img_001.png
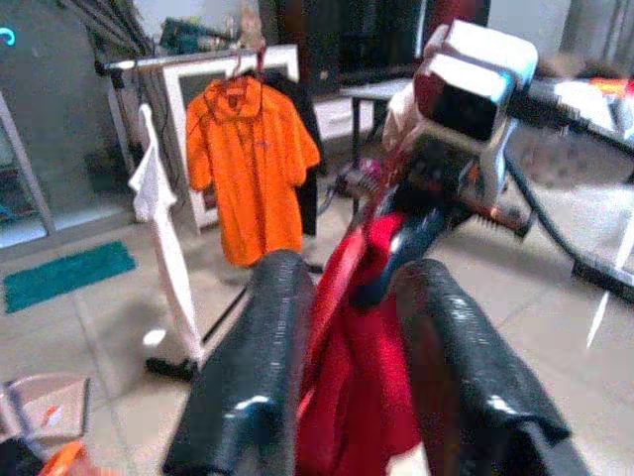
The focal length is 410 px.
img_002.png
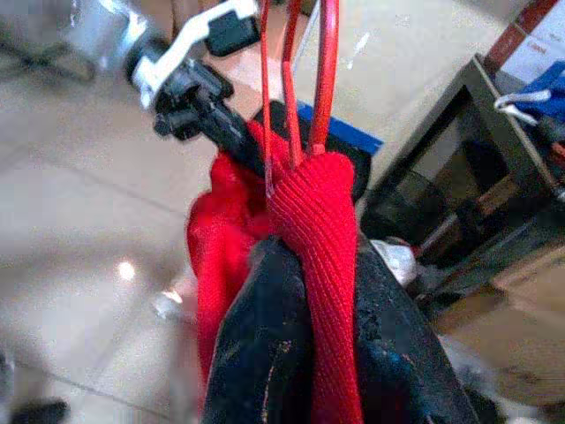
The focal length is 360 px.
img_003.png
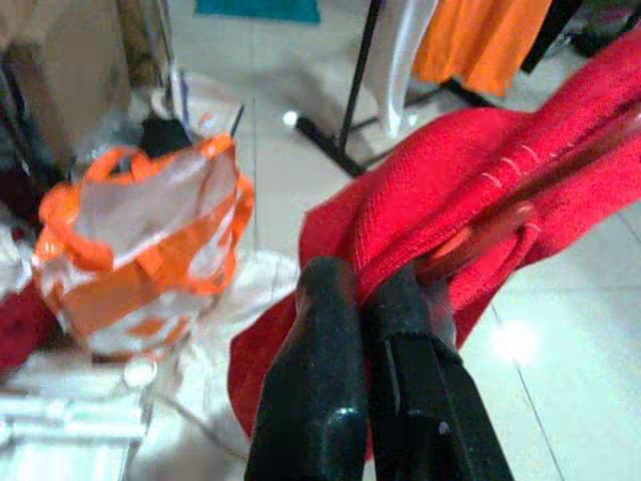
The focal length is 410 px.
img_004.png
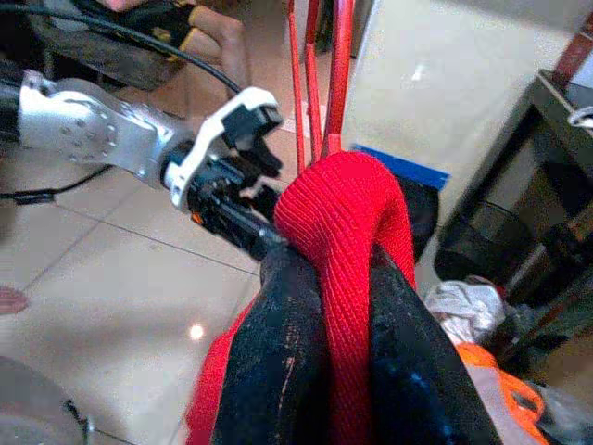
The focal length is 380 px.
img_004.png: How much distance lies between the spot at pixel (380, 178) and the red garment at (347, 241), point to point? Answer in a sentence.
The distance of the spot at pixel (380, 178) from the red garment at (347, 241) is about 2.0cm.

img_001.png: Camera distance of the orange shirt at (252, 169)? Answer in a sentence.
The distance from the camera to the orange shirt at (252, 169) is 133.3cm.

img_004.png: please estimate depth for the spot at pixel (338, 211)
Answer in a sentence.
The estimated depth of the spot at pixel (338, 211) from the camera is 7.0cm.

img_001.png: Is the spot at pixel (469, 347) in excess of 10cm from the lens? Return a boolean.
false

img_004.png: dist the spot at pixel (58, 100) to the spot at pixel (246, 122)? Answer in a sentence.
Measured in 3D, the distance from the spot at pixel (58, 100) to the spot at pixel (246, 122) is 14.0cm.

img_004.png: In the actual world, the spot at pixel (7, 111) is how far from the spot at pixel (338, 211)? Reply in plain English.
Straight-line distance, the spot at pixel (7, 111) to the spot at pixel (338, 211): 30.5cm.

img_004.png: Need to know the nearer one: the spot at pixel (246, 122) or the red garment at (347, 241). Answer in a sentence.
Between the spot at pixel (246, 122) and the red garment at (347, 241), the one more in the foreground is the red garment at (347, 241).

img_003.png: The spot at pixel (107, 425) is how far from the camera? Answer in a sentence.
From the lens, the spot at pixel (107, 425) is about 64.8cm away.

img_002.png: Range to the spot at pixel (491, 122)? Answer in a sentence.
The spot at pixel (491, 122) lies at roughly 89.7cm from the camera.

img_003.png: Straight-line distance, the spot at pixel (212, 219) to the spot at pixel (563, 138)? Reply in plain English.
Straight-line distance, the spot at pixel (212, 219) to the spot at pixel (563, 138): 61.9cm.

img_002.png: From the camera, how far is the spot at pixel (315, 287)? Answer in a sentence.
Along the camera's viewing axis, the spot at pixel (315, 287) is 6.2cm out.

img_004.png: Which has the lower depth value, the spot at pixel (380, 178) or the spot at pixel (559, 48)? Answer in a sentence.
Looking at the spot at pixel (380, 178) and the spot at pixel (559, 48), the camera sits closer to the spot at pixel (380, 178).

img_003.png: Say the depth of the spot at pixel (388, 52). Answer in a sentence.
The photo places the spot at pixel (388, 52) at a depth of 87.7cm.

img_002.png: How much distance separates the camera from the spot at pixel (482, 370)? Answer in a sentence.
The depth at the spot at pixel (482, 370) is 94.7cm.

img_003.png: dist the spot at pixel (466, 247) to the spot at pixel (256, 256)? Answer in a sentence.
From the spot at pixel (466, 247) to the spot at pixel (256, 256) it is 82.9cm.

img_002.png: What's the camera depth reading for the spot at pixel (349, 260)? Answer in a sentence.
The distance from the camera to the spot at pixel (349, 260) is 6.3cm.

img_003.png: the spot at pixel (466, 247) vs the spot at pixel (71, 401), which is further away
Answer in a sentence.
Out of the spot at pixel (466, 247) and the spot at pixel (71, 401), the one further from the camera is the spot at pixel (71, 401).

